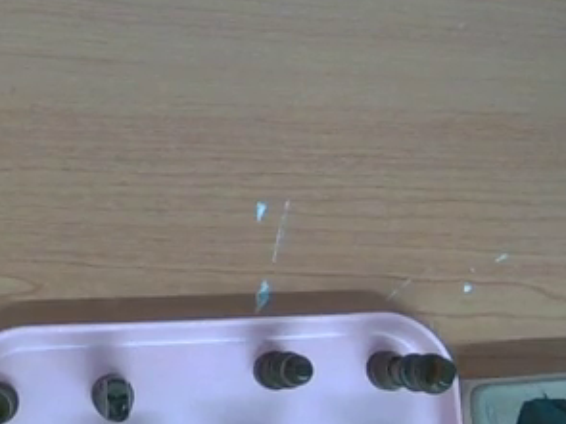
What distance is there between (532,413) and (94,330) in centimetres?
23.3

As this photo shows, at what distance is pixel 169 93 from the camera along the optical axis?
343mm

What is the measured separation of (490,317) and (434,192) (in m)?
0.06

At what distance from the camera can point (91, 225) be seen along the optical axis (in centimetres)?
32.3

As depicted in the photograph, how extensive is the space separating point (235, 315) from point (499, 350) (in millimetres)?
129

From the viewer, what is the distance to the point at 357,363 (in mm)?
346

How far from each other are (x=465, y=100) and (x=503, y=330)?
0.375ft

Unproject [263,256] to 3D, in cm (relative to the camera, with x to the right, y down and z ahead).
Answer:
(-0.9, 2.0, 34.4)

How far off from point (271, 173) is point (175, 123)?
50mm

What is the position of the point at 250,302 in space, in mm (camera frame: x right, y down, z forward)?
(-15, 40, 339)

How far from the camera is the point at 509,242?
0.38 meters

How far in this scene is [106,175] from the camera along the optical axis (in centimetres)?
32.8

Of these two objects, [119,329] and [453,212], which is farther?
[453,212]

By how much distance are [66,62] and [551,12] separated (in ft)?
0.84

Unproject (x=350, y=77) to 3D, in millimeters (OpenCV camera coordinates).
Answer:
(32, -66, 372)

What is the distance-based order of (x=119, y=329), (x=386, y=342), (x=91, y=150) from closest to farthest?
(x=119, y=329), (x=91, y=150), (x=386, y=342)

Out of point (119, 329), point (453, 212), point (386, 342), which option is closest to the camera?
point (119, 329)

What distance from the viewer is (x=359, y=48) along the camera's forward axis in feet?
1.23

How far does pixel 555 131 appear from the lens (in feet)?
1.32

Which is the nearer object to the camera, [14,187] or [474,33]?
[14,187]

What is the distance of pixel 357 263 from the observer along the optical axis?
1.172 feet

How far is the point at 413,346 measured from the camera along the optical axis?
0.35 meters

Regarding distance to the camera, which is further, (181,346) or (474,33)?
(474,33)
